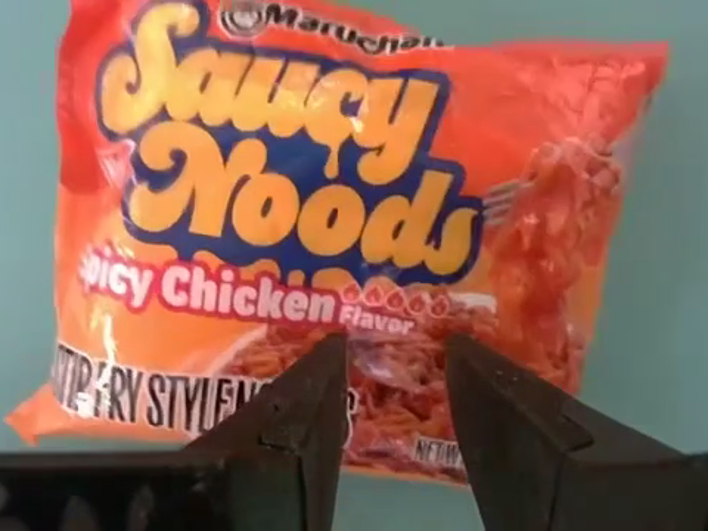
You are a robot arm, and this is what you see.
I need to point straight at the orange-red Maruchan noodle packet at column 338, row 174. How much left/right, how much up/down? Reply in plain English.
Needs 1.3 centimetres to the left and 4.1 centimetres up to point at the orange-red Maruchan noodle packet.
